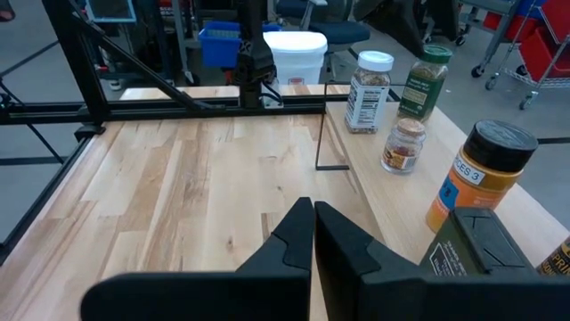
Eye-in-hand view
In a depth map from this camera where larger values mean farther, would the black lid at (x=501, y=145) have a larger value than the green-lidded jar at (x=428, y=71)?
A) yes
B) no
B)
Which side should I shove the black lid from, left or right, so it slides out of the frame across the closer side edge?
A) left
B) right
A)
Pulled directly away from the camera, would the black lid lead the way ahead of the green-lidded jar?
A) no
B) yes
A)
Would cropping away the left half of this picture keep the black lid in view?
A) yes
B) no
A)
